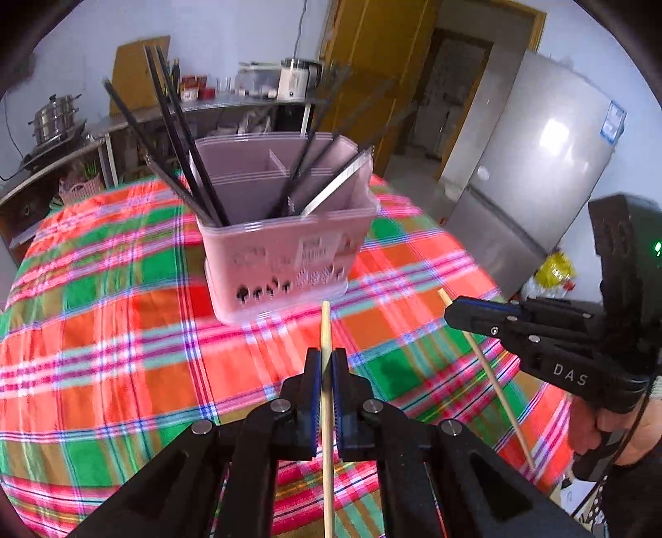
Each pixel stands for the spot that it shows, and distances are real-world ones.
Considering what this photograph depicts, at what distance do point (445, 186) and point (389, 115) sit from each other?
133.5 centimetres

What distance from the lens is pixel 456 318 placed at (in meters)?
0.158

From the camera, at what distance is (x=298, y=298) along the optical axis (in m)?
0.252

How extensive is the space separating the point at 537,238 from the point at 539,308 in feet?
3.190

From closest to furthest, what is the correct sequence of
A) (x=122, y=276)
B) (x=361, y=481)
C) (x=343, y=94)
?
(x=361, y=481) < (x=122, y=276) < (x=343, y=94)

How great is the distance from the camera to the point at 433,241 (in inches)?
14.88

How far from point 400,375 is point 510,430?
15.7 centimetres

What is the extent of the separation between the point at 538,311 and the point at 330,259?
180 mm

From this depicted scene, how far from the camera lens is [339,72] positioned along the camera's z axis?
1.049m

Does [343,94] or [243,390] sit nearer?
[243,390]

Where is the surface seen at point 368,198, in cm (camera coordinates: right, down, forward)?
(3.6, -8.2, 21.8)

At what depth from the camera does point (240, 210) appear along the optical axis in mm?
190

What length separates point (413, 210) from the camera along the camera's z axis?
426 millimetres

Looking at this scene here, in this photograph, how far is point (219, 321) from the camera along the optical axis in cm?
22.5

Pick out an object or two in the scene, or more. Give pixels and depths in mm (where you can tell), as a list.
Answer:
- pale wooden chopstick [326, 327]
- grey refrigerator [538, 166]
- pale pink plastic utensil basket [286, 248]: 189 mm
- steel pot [54, 120]

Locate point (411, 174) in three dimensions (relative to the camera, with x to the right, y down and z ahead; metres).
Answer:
(0.961, -1.327, 2.598)

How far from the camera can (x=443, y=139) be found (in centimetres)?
315.9

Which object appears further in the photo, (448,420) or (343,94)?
(343,94)
